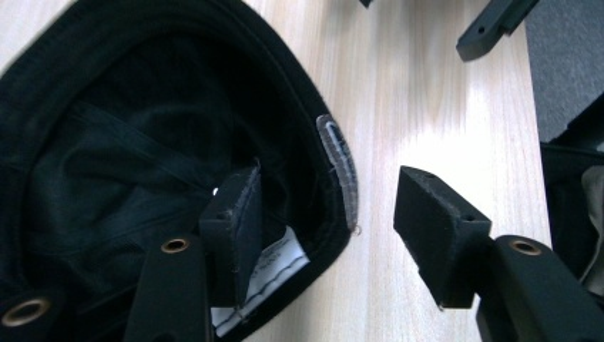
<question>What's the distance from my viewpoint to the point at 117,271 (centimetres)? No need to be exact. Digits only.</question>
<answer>18</answer>
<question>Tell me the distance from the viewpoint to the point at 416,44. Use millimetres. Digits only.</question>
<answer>224</answer>
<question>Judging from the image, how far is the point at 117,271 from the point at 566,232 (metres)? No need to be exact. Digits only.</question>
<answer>0.37</answer>
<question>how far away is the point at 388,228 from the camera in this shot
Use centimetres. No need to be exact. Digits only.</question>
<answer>19</answer>
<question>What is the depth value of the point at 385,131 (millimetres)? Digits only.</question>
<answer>207</answer>
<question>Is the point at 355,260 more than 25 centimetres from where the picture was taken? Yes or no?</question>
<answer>No</answer>
